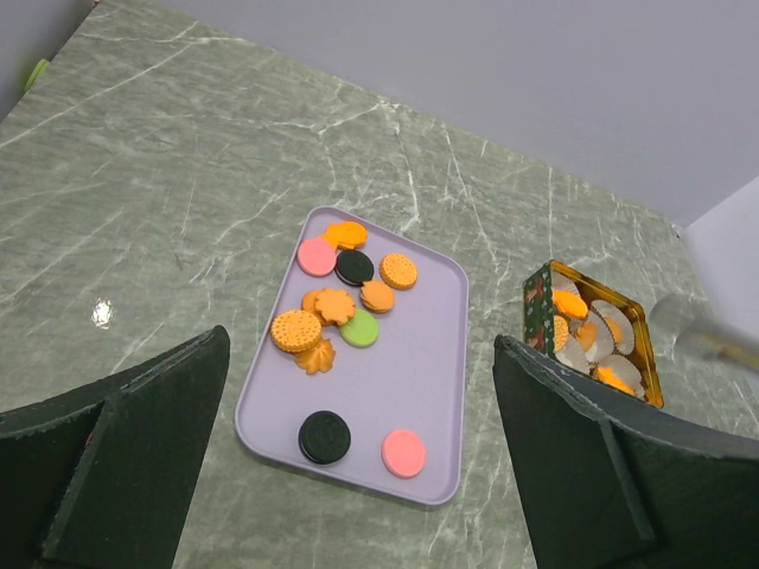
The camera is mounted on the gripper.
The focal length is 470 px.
- Determine which of the black cookie located at x=325, y=433 and the orange cookie located at x=396, y=267 is farther from the gripper's fingertips and name it.
- the orange cookie
- Would the lilac rectangular plastic tray located at x=401, y=382 be to the right of the fingers in this picture? Yes or no?
- yes
- Need to move the gripper toward the pink cookie located at x=317, y=257 — which way sideways should it go?
- left
- Would the gripper's fingertips stop short of the pink cookie located at x=317, y=257 on a forward move of 500 mm? Yes or no?
- no
- Up or down: where is the lilac rectangular plastic tray located at x=401, y=382 in the image relative to the orange cookie located at x=396, y=267?
- down
- To get to the pink cookie located at x=317, y=257, does the black cookie located at x=325, y=433 need to travel up or down in the frame?
- up
